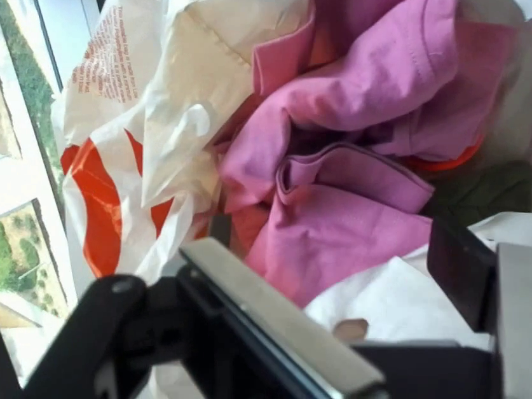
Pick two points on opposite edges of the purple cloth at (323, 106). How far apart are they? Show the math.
Physical size ≈ 10.7 cm
Endpoints: (254, 71), (425, 159)
Apparent size = √((425 - 254)² + (159 - 71)²) = 192 px
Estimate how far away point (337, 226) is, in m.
0.27
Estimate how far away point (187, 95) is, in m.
0.26
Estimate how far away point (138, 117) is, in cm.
31.4
